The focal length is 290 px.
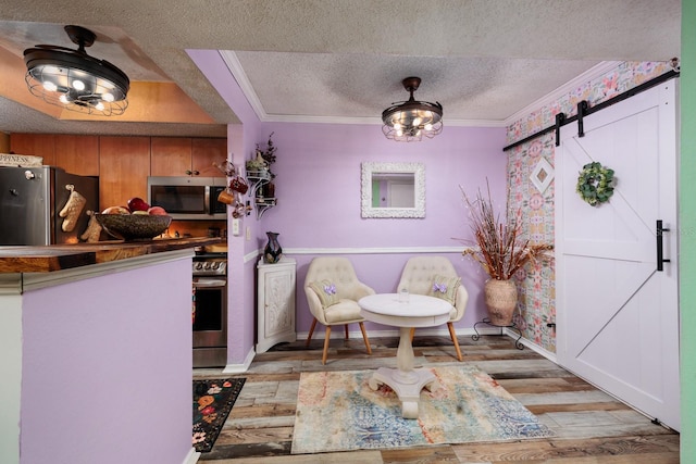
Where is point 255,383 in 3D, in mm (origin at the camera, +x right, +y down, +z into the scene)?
(-788, 1281, 2418)

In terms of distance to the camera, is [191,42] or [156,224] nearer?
[156,224]

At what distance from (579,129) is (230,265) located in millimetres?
3369

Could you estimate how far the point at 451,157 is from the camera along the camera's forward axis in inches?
140

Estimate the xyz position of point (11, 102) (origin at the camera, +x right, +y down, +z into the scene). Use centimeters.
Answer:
(-255, -98, 216)

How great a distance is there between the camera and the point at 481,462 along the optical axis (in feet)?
5.24

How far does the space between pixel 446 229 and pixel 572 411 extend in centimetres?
205

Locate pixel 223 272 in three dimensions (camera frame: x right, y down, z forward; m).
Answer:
(-1.16, 0.38, 2.66)

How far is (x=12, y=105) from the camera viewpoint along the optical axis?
7.26 feet

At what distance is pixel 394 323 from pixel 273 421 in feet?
3.45

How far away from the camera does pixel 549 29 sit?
4.52ft

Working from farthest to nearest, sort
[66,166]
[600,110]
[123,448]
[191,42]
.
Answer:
[66,166] → [600,110] → [191,42] → [123,448]

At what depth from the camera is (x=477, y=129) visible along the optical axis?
3.60m

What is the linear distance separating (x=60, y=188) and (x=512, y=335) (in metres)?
4.86

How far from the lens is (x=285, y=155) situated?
3428 mm

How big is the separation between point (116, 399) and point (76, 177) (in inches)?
102

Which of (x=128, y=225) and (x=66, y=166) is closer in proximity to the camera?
(x=128, y=225)

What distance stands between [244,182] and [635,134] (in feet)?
10.2

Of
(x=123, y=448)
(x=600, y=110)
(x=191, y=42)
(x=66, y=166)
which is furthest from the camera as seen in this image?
(x=66, y=166)

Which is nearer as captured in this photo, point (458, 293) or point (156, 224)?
point (156, 224)

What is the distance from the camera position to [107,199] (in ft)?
9.61

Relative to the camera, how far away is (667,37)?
146 centimetres

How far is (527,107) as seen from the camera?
10.3 feet
